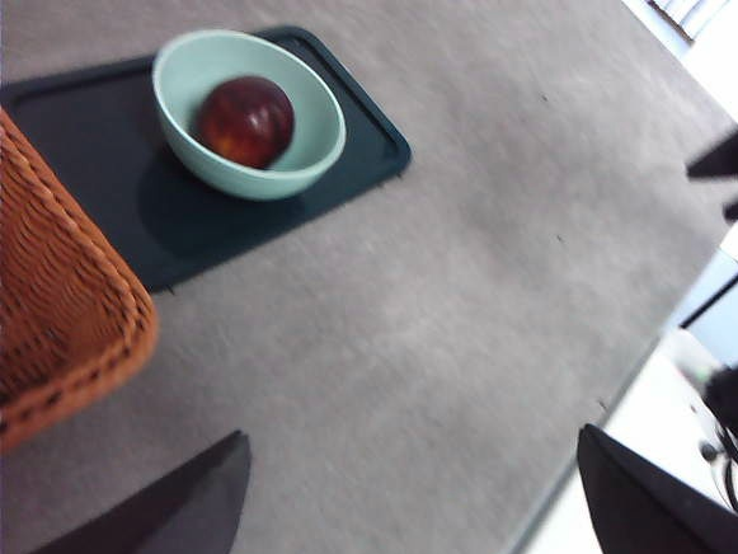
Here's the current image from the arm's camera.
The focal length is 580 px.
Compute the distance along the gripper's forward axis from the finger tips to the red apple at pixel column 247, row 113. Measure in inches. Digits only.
11.2

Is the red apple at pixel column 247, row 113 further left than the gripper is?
yes

